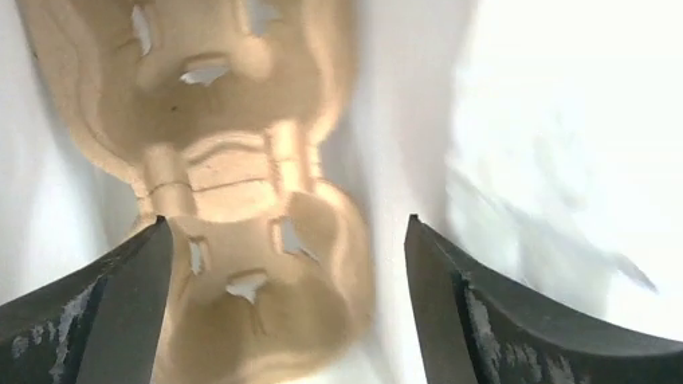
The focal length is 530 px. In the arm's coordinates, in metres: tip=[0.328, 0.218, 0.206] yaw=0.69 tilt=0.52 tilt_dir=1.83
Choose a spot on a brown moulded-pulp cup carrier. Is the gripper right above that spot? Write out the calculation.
Brown moulded-pulp cup carrier: at (212, 109)
Where the gripper would land: (257, 157)
Gap right in the image ≈ -0.015 m
Gap up in the image ≈ 0.015 m
Image right, in the arm's axes = (cos(yaw), sin(yaw)) = (cos(0.69), sin(0.69)) = (0.771, 0.637)
Image up, in the arm's axes = (-sin(yaw), cos(yaw)) = (-0.637, 0.771)
Move = gap right · image right + gap up · image up = -0.015 · (0.771, 0.637) + 0.015 · (-0.637, 0.771) = (-0.021, 0.002) m
Target = tip + move = (0.328, 0.218) + (-0.021, 0.002) = (0.307, 0.220) m
Distance to move = √((-0.021)² + 0.002²) = 0.021 m
Lined up (within 0.02 m)? 0.021 ≥ 0.02, so no
